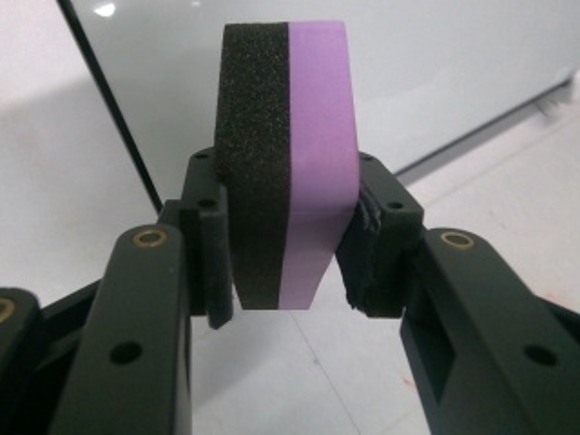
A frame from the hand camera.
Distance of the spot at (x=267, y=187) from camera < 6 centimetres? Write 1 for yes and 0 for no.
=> 0
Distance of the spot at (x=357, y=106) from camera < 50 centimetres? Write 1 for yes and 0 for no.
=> 1
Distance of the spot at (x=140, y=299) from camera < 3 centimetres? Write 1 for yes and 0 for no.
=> 0
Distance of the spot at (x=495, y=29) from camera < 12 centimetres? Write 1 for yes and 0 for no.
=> 0
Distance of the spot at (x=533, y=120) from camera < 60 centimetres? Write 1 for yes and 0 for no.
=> 1
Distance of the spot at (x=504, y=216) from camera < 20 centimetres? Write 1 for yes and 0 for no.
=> 0
